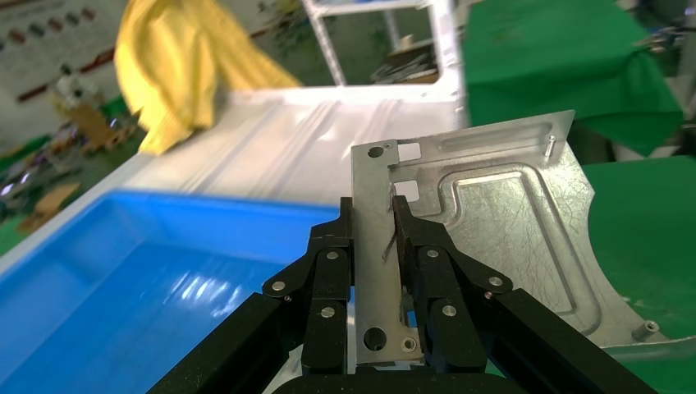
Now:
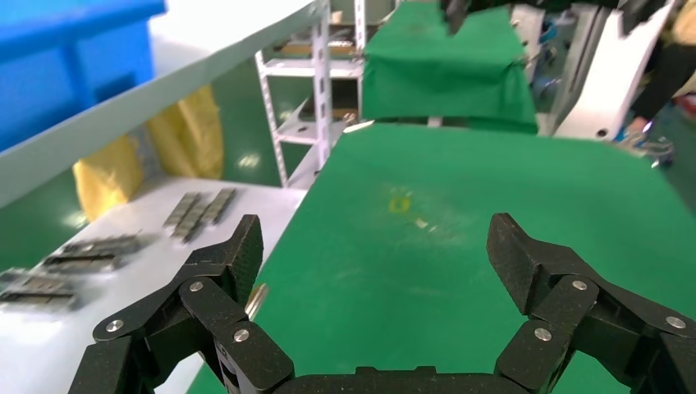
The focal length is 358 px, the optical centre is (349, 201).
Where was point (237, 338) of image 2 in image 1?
on the gripper
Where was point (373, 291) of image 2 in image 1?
out of view
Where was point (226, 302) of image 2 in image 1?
on the gripper
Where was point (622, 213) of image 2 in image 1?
out of view
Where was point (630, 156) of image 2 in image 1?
out of view
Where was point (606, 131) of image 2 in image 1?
out of view
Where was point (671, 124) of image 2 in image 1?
out of view
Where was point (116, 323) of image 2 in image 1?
on the gripper
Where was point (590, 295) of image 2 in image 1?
on the gripper
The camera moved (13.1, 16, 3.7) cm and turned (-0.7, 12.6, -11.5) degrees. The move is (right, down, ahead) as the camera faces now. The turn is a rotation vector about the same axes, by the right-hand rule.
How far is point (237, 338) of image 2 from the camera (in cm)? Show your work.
In image 1: it moves with the camera, so can't triangulate
Depth ≈ 8.7 cm
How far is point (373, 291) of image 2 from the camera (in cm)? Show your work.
In image 1: out of view, so can't triangulate
Depth ≈ 43.8 cm
